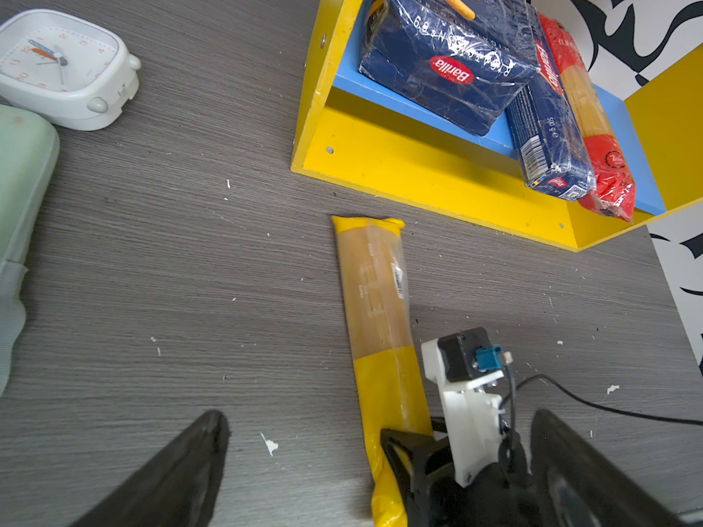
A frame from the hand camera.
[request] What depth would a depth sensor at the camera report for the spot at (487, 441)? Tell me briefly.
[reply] 22.2 centimetres from the camera.
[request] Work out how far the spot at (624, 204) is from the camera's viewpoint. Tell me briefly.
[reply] Close to 31.0 centimetres.
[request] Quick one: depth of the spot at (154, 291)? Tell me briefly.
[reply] It's 29.5 centimetres away.
